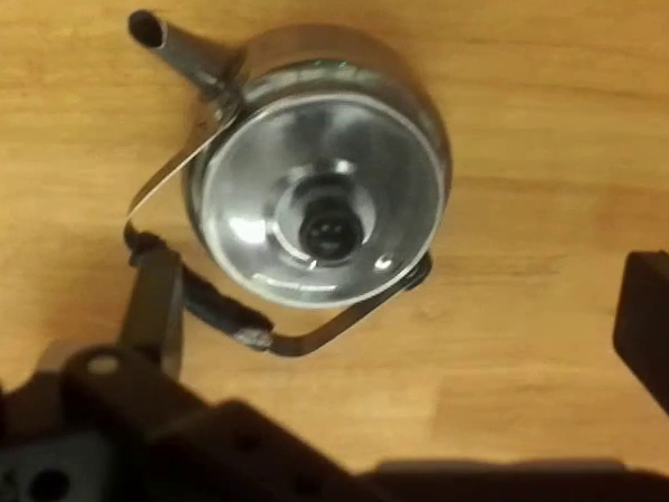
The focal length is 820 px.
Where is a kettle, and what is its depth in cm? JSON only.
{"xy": [314, 157], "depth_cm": 30.9}
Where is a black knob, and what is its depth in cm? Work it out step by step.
Location: (333, 233)
Opposite edges: (311, 255), (348, 204)
Span in the image = √((348 - 311)² + (255 - 204)²) = 63 px
Real span ≈ 2.5 cm
Depth = focal length × real span / span in the image = 820 × 2.5 / 63 = 32.5 cm
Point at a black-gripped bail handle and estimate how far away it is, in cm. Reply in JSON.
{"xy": [214, 308], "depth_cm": 36.5}
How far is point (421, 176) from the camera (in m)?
0.32
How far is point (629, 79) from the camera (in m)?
0.39
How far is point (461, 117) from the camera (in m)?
0.39
